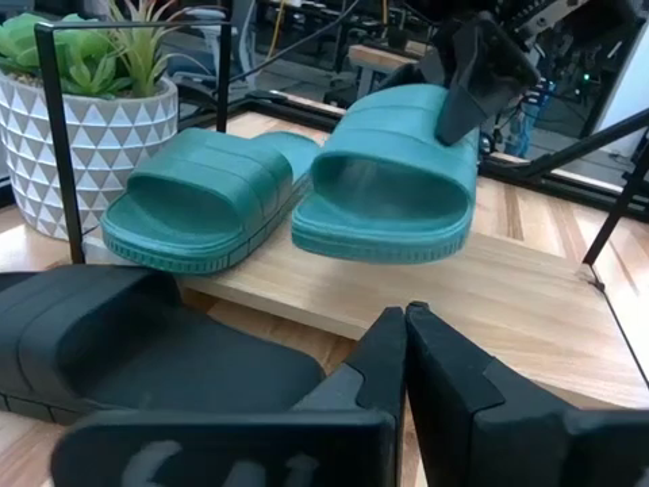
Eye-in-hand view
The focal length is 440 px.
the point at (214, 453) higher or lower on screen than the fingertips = lower
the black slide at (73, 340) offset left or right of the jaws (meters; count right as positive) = -0.15
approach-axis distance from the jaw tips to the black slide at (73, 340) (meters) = 0.09
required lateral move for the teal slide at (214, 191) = left
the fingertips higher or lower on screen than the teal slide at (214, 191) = lower
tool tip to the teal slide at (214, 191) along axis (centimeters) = 19
